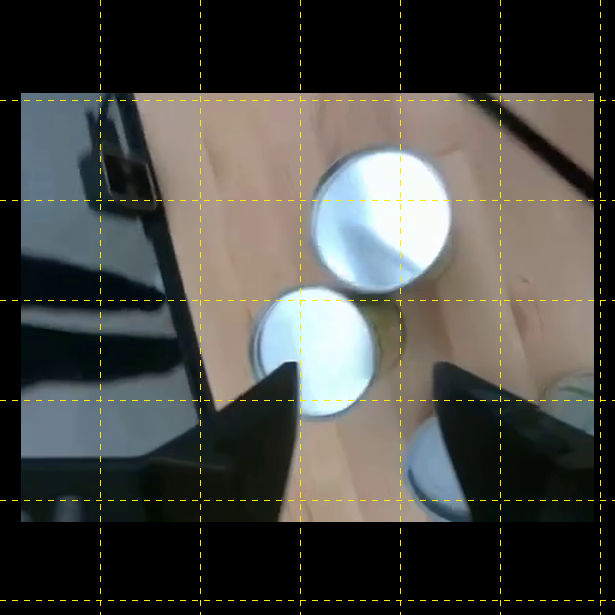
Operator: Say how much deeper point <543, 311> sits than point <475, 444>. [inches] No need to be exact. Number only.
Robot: 6
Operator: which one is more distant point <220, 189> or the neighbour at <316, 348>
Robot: point <220, 189>
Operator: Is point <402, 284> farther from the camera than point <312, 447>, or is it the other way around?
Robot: point <312, 447>
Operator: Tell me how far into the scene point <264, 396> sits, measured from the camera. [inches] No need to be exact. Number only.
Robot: 3
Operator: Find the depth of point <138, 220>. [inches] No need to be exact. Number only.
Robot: 13
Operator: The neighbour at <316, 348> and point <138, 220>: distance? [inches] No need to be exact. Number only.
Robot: 9
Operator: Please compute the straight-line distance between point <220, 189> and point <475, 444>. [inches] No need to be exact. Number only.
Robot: 11
